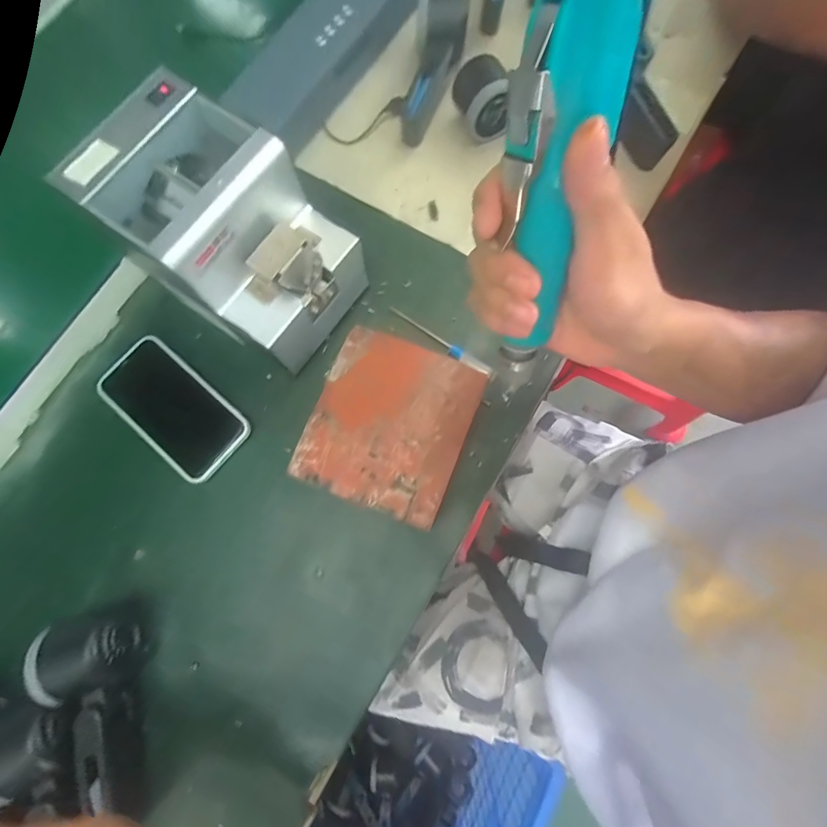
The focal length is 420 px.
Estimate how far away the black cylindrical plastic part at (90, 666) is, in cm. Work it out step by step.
Opposite edges: (22, 682), (142, 631)
True size ≈ 10.1 cm
Size in the image = √((142 - 22)² + (682 - 631)²) = 130 px
Depth = focal length × true size / size in the image = 420 × 10.1 / 130 = 32.6 cm
